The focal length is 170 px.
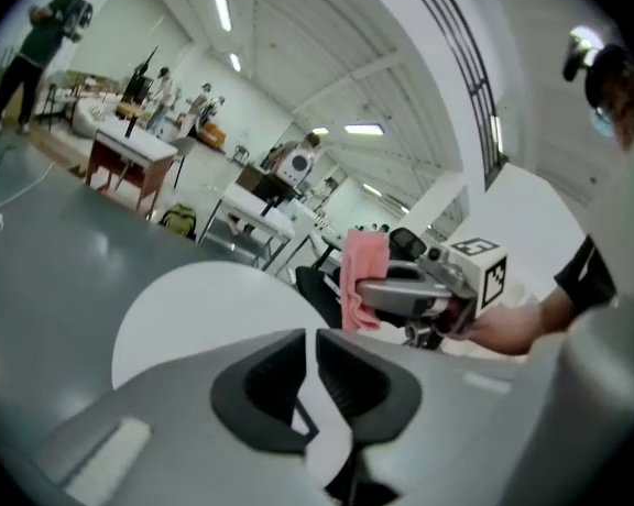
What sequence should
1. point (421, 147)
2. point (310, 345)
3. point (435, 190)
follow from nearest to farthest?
point (310, 345), point (435, 190), point (421, 147)

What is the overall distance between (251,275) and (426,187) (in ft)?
13.43

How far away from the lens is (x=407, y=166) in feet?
9.47

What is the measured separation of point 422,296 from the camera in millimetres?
153

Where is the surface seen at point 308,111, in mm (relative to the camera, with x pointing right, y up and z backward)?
(-209, 4279, -4072)

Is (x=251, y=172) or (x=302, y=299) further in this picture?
(x=251, y=172)

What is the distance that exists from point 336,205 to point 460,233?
12.135 feet

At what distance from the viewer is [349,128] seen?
292.0 centimetres

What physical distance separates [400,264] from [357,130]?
11.856 ft

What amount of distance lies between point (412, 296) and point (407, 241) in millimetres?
1334

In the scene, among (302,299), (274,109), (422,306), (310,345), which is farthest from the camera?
(274,109)

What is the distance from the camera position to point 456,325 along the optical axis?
6.10 inches

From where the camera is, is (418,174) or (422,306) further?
(418,174)

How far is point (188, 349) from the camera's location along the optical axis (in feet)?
0.65

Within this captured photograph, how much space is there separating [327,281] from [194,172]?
3.39 meters

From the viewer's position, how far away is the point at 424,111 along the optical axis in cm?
154.9

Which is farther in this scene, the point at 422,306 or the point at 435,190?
the point at 435,190

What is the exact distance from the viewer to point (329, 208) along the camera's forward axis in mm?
5267

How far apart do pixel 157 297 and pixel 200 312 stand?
82 mm

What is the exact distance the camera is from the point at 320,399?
0.29 meters

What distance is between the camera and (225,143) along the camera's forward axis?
179.55 inches

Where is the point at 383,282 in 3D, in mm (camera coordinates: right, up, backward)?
(69, -30, -165)

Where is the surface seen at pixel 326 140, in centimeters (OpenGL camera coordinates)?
(36.9, 405.9, -525.6)
